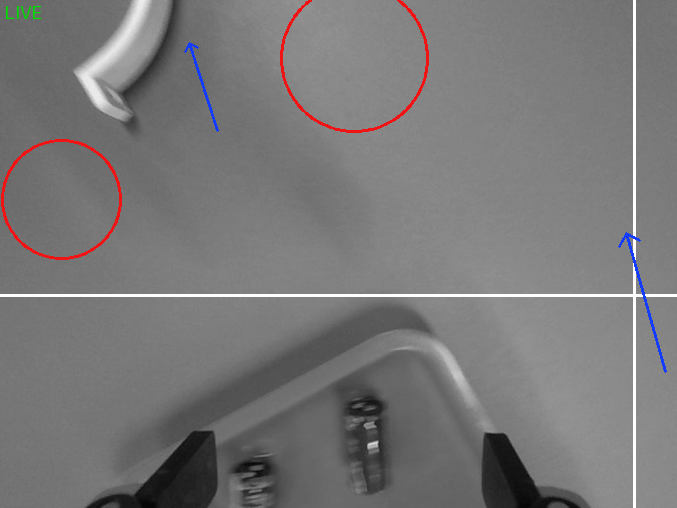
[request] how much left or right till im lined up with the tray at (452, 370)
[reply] Right 2.3 inches
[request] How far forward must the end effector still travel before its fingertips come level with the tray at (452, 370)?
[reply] 5.2 inches
